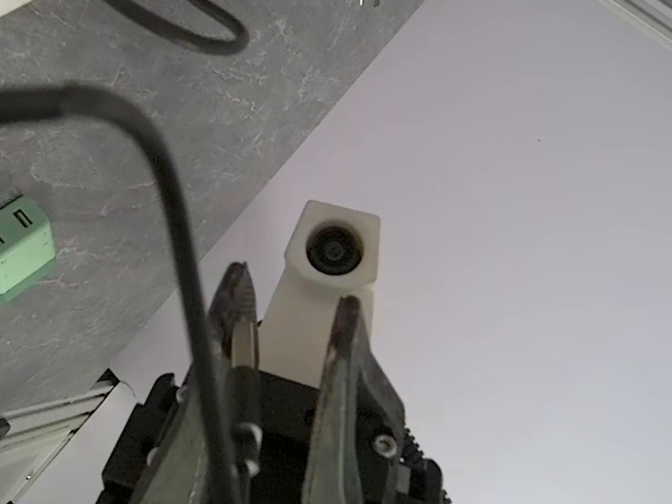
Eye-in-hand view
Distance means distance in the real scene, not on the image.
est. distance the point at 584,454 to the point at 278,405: 617 mm
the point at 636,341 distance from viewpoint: 723 mm
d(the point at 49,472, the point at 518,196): 648 mm
